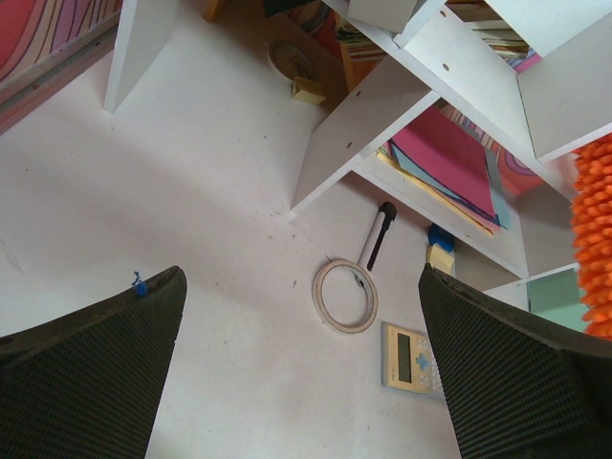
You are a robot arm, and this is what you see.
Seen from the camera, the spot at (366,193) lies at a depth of 59.4 cm.
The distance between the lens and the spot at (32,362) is 6.7 cm.
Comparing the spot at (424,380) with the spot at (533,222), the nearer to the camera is the spot at (424,380).
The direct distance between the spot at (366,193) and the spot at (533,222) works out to 25.3 cm.
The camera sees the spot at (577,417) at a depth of 6.3 cm.
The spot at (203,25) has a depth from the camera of 55.0 cm.
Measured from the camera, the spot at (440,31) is 35.9 cm away.
